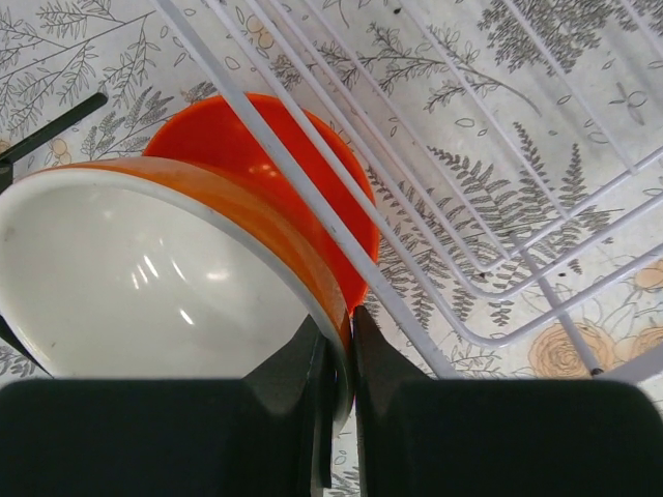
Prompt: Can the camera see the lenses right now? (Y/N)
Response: N

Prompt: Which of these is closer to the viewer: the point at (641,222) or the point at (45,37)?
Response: point at (641,222)

